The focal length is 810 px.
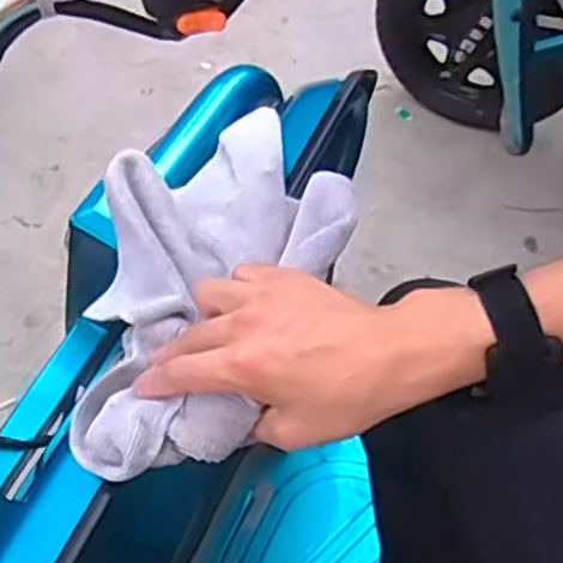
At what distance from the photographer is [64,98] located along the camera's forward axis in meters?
1.809

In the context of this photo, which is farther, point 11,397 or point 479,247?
point 479,247

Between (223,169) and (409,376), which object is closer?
(409,376)

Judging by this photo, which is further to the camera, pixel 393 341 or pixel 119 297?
pixel 119 297

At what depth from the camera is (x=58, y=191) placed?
1.814m

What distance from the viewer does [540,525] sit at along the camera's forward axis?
0.530 metres

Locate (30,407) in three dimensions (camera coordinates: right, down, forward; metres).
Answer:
(-0.274, 0.138, 0.863)

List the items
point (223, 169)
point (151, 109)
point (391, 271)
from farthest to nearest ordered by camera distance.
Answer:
point (151, 109) > point (391, 271) > point (223, 169)

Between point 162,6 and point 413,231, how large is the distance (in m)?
1.320

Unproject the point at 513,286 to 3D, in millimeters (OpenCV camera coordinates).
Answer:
(112, 3, 410)

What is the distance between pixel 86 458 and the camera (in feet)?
1.479

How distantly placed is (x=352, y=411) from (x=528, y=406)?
9.6cm

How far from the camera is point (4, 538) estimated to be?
60.8 cm

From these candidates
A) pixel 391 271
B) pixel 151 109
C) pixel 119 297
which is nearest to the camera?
pixel 119 297

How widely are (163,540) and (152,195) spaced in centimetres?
57.7

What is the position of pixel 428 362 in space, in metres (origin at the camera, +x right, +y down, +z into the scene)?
(0.071, 0.040, 0.408)

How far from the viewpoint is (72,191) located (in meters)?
1.831

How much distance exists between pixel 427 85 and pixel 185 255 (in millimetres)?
1477

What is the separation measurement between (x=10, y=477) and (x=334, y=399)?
0.358m

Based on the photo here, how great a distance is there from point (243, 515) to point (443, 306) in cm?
67.1

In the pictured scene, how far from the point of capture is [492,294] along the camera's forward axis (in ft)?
1.352

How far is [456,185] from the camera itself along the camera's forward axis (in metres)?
1.784

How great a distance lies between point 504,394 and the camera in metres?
0.434
